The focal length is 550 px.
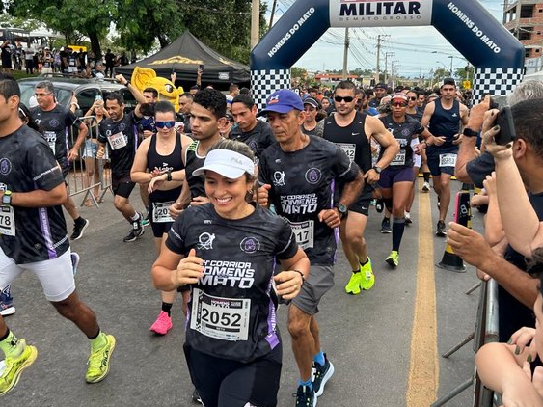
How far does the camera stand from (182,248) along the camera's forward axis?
2655mm

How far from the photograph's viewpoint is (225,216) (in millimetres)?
2615

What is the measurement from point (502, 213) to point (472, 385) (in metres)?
1.73

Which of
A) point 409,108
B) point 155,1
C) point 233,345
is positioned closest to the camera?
point 233,345

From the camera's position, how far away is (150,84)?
37.3ft

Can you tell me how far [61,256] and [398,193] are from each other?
459cm

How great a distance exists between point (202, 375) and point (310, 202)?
5.22ft

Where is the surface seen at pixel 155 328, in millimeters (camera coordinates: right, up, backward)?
(-976, -1052, -4559)

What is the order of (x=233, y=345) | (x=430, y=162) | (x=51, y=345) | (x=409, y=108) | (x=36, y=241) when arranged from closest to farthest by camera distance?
(x=233, y=345) → (x=36, y=241) → (x=51, y=345) → (x=430, y=162) → (x=409, y=108)

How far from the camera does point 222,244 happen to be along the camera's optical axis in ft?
8.38

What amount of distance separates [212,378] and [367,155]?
3965 mm

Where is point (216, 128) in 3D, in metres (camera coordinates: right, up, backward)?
(-0.46, 0.62, -4.52)

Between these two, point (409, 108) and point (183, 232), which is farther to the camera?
point (409, 108)

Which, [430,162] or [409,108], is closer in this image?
[430,162]

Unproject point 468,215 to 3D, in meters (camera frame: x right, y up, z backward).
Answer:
(2.01, -0.12, -5.72)

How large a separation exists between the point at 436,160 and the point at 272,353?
21.4 ft

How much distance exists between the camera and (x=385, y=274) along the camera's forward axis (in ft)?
20.6

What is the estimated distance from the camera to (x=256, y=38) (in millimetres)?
22082

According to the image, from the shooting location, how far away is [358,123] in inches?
238

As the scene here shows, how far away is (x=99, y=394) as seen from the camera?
361 centimetres

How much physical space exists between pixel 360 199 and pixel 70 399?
3.46 m

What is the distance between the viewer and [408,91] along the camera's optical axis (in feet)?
39.0

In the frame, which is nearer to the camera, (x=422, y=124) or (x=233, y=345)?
(x=233, y=345)
